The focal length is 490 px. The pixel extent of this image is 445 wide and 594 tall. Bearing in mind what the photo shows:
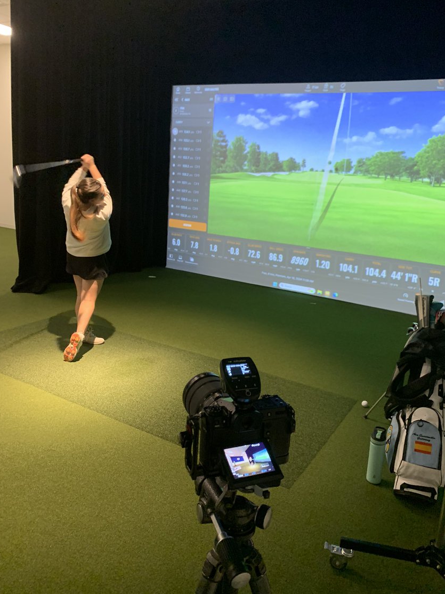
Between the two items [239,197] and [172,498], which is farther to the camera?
[239,197]

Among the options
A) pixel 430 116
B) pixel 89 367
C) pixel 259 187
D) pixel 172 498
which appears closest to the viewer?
pixel 172 498

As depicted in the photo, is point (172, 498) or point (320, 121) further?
point (320, 121)

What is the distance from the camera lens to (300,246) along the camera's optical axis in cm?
524

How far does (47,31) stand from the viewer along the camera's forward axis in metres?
4.67

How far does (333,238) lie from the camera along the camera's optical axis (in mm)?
5052

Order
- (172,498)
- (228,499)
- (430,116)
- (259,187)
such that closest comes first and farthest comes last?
(228,499), (172,498), (430,116), (259,187)

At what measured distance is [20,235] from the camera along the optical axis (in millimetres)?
4902

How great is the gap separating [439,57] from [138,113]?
10.8ft

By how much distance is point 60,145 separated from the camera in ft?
16.3

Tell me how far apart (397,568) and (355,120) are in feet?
13.4

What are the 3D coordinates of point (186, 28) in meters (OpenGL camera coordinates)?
(-0.41, 3.06, -5.55)

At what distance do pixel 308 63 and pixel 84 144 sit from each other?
2.48 metres

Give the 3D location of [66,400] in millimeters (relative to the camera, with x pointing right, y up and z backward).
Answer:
(-881, -584, -2784)

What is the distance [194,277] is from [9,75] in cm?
481

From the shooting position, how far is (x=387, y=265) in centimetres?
480

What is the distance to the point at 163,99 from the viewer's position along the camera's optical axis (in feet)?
19.5

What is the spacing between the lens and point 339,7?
4.62 meters

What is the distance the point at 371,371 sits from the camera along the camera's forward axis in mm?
3387

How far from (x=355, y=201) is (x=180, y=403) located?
3051mm

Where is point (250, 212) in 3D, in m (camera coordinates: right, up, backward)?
(0.32, 0.95, -5.51)

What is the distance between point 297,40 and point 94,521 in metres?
4.75

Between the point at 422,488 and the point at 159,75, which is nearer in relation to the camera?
the point at 422,488
